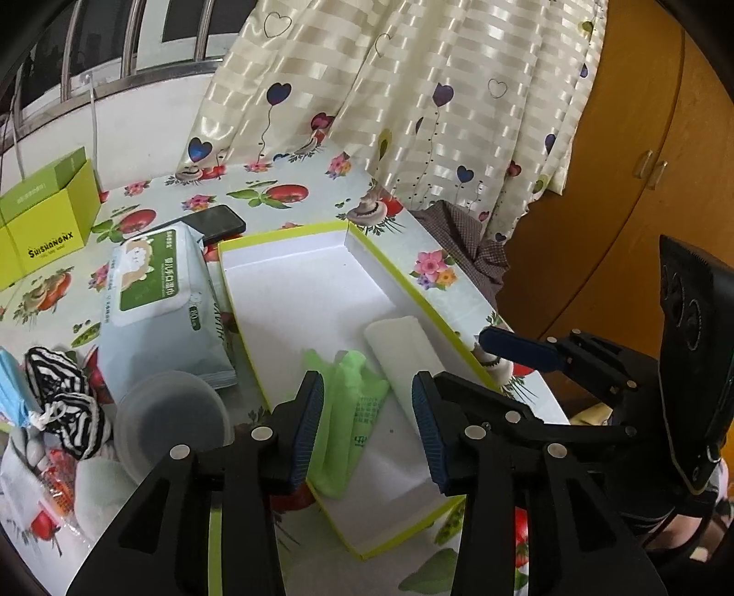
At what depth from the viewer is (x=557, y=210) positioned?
703mm

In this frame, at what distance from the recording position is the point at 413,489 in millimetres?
163

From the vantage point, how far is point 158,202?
33.7 cm

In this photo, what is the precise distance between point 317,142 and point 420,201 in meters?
0.371

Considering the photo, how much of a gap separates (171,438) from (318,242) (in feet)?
0.819

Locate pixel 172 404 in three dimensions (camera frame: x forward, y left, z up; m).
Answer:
(0.117, 0.101, -0.051)

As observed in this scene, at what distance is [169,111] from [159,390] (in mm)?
483

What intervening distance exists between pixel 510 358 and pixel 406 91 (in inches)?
21.13

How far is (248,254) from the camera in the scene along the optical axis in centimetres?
26.8

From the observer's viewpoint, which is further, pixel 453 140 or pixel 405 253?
pixel 453 140

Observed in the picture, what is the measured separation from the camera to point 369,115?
48.4 cm

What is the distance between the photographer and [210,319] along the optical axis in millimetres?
171

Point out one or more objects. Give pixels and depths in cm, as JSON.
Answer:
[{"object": "wipes pack", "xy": [156, 303], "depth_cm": 14.7}, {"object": "shallow box", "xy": [294, 234], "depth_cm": 28.7}, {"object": "green folded cloth", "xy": [349, 413], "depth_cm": 18.2}, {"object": "table", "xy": [459, 284], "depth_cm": 30.3}]

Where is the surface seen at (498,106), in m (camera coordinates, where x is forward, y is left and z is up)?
(0.492, -0.323, 0.486)

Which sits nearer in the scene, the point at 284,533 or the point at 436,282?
the point at 284,533

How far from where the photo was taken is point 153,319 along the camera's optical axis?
143 mm

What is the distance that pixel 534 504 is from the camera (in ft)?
0.179

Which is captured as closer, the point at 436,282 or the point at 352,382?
the point at 352,382
